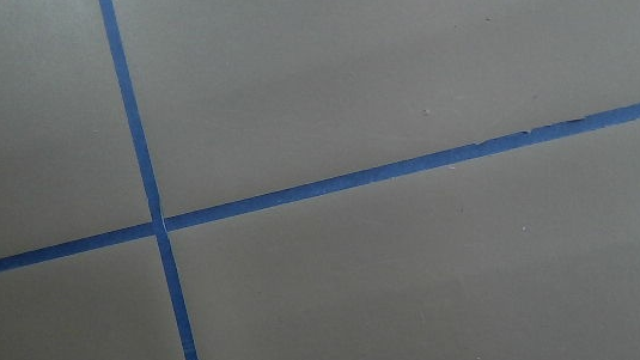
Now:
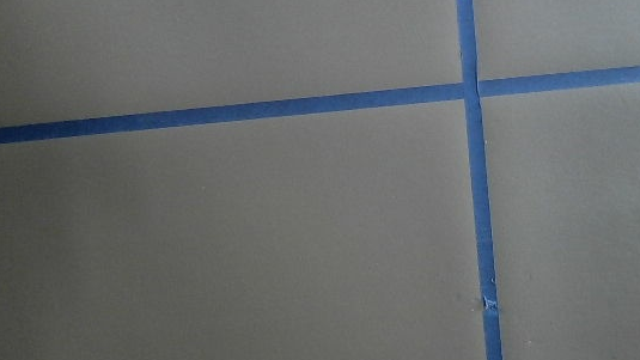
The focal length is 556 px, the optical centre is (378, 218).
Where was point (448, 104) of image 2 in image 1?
[142, 241]
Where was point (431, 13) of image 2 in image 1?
[119, 169]
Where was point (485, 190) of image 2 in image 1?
[183, 309]
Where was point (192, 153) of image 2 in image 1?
out of view
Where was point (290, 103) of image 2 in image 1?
[26, 256]
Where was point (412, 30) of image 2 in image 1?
[106, 185]
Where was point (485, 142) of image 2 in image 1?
[177, 269]
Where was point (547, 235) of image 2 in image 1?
[239, 341]
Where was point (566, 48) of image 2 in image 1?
[229, 181]
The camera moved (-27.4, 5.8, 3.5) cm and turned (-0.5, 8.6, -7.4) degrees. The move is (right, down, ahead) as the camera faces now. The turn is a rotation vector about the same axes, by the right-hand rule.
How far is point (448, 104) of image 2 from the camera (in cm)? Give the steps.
Match in image 1: (142, 241)
Lens distortion: small
With the camera's turn undone = (142, 241) rotated by (0.5, -8.6, 7.4) degrees = (35, 199)
Shift in x = 35 - 448 = -413 px
Pixels from centre = 35 - 378 = -343 px
Depth = (focal length * move right - pixels from centre * move ahead) / shift = (556 * (-27.4) - (-343) * 3.5) / (-413) = (-15234.4 - (-1200.5)) / (-413) = -14033.9 / (-413) = 34.0 cm
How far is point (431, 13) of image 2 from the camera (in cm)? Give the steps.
Match in image 1: (119, 169)
Lens distortion: small
With the camera's turn undone = (119, 169) rotated by (0.5, -8.6, 7.4) degrees = (19, 118)
Shift in x = 19 - 431 = -412 px
Pixels from centre = 19 - 378 = -359 px
Depth = (focal length * move right - pixels from centre * move ahead) / shift = (556 * (-27.4) - (-359) * 3.5) / (-412) = (-15234.4 - (-1256.5)) / (-412) = -13977.9 / (-412) = 33.9 cm
